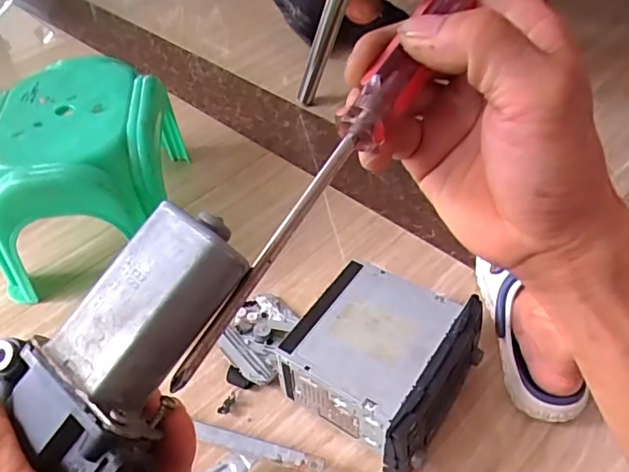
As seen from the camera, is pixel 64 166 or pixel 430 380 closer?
pixel 430 380

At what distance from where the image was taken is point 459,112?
256 mm

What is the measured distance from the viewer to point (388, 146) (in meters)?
0.225

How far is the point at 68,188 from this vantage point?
2.174 ft

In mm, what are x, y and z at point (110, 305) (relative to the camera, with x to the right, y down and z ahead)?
(-66, 23, 171)

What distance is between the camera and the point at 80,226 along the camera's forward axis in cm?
86.8

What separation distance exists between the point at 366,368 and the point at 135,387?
45.1cm

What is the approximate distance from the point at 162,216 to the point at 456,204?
0.141 m

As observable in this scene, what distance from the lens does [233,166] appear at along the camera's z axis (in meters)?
0.963

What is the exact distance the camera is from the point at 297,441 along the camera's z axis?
66.1 cm

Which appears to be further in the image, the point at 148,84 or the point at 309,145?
the point at 309,145

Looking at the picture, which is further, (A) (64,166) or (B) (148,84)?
(B) (148,84)

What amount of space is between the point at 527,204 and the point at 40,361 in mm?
188

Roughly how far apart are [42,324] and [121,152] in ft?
0.972

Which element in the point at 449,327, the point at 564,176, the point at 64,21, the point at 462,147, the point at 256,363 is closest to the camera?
the point at 564,176

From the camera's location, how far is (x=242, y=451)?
61.1 cm

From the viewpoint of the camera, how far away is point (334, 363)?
599mm

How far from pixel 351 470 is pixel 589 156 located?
530 millimetres

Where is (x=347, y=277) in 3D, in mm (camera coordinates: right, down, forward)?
(42, 54, 702)

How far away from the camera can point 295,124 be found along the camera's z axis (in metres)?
1.041

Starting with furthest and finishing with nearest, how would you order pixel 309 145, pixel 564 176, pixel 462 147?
pixel 309 145
pixel 462 147
pixel 564 176

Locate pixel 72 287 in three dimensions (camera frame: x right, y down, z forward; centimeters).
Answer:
(-37.0, 7.9, 80.2)

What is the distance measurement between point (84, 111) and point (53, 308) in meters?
0.296
